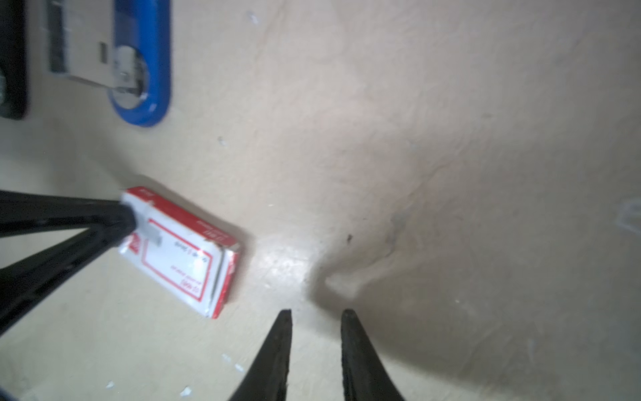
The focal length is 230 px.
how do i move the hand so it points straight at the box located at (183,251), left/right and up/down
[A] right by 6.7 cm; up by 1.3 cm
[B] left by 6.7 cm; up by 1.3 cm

B

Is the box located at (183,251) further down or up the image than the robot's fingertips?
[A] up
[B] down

A

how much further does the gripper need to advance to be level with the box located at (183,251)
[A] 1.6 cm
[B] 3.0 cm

B

